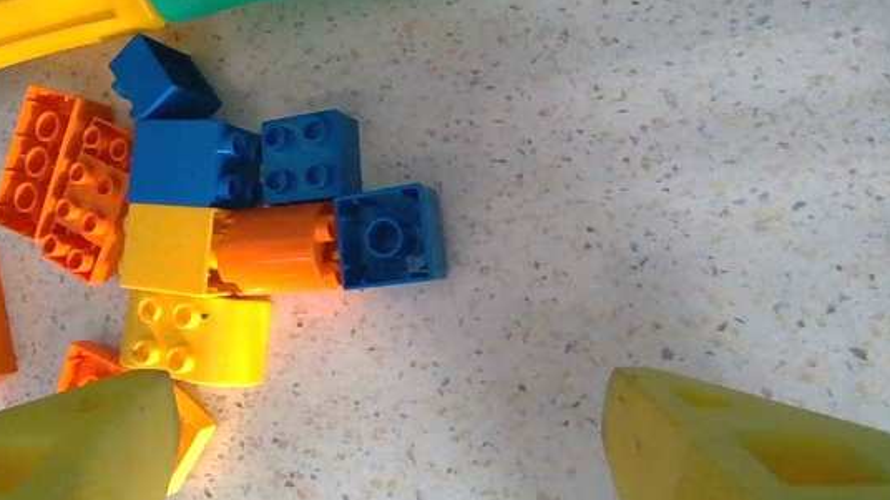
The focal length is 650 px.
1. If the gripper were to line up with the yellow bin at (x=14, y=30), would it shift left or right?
left
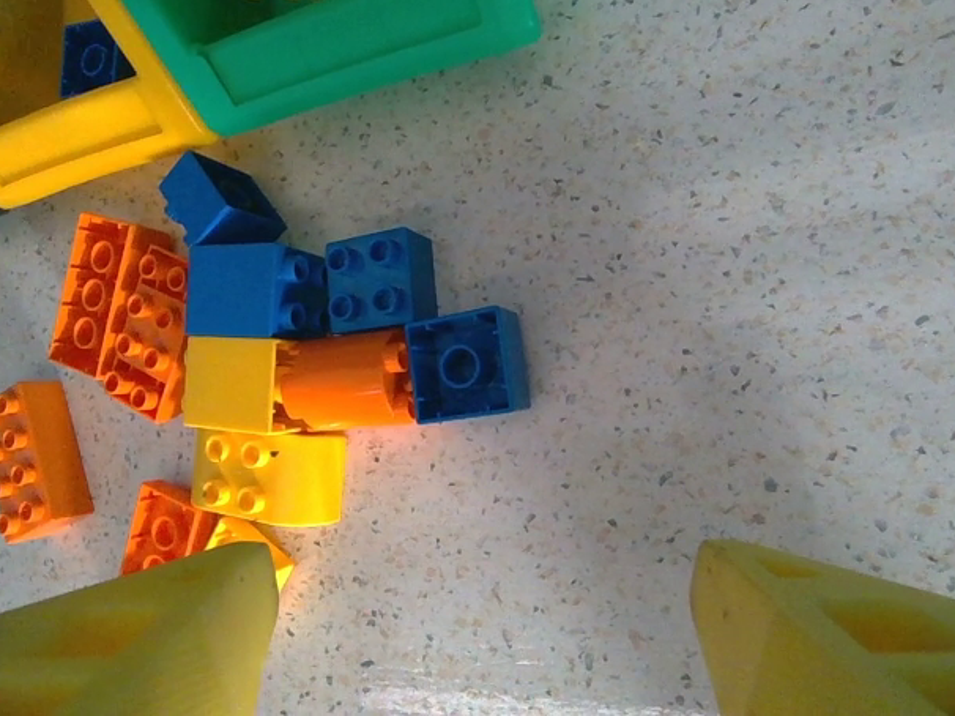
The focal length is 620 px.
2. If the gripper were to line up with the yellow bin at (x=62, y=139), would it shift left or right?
left
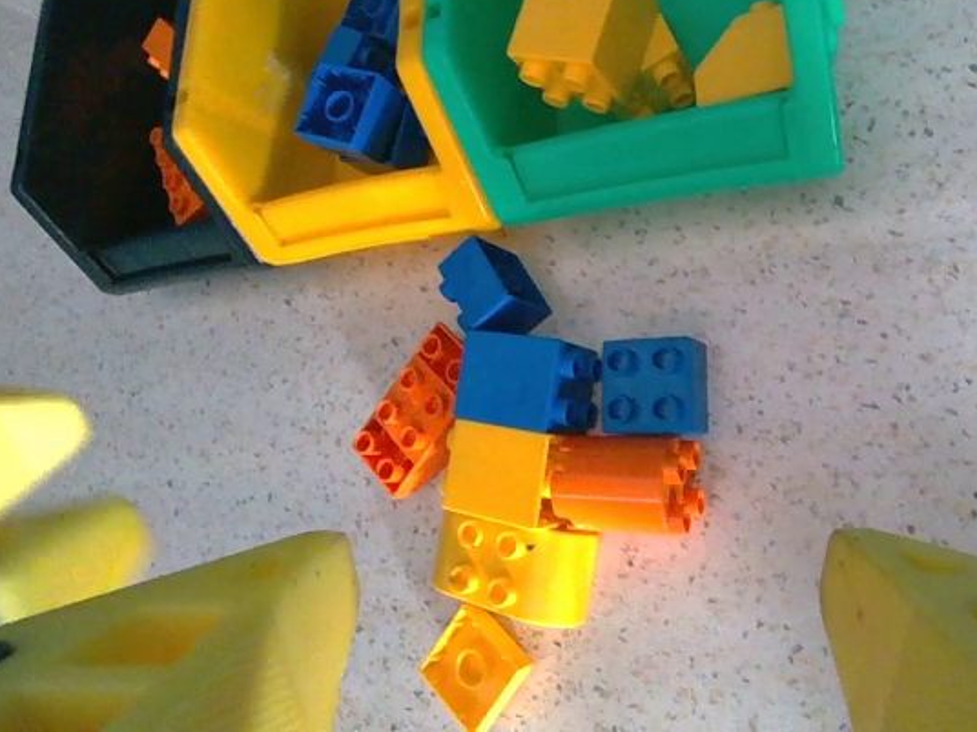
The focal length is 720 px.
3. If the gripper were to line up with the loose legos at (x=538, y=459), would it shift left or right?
left
